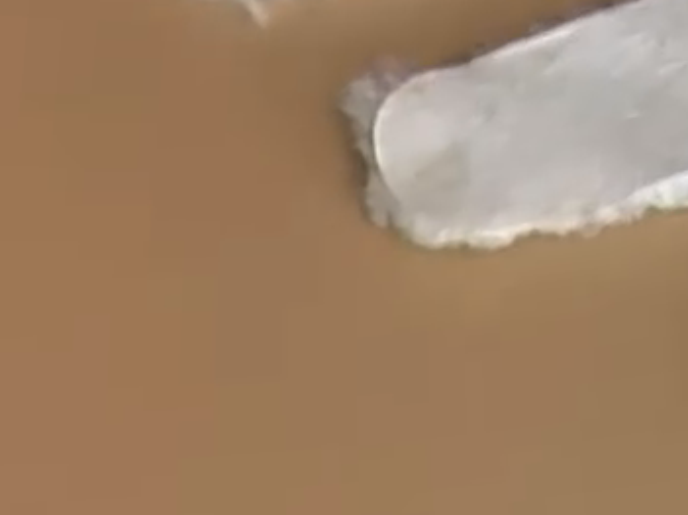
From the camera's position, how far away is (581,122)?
0.417 metres

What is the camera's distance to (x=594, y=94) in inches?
16.70

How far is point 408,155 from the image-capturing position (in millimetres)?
408

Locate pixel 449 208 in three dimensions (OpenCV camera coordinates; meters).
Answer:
(0.030, -0.014, 0.397)

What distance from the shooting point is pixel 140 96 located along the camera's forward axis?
0.438 meters

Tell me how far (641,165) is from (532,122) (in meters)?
0.036

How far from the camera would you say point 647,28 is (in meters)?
0.436

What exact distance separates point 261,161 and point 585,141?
0.322 ft

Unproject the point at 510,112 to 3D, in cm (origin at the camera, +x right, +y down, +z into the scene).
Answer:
(5.0, -4.4, 42.0)

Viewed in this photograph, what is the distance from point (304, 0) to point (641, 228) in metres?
0.134

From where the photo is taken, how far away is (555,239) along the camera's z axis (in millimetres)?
410

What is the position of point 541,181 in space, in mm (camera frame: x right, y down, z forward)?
(57, -22, 401)

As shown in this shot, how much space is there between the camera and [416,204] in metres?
0.400

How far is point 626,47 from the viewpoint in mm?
433

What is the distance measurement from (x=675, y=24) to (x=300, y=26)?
0.119 meters

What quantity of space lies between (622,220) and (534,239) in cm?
2.7

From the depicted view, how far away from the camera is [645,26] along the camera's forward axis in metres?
0.436
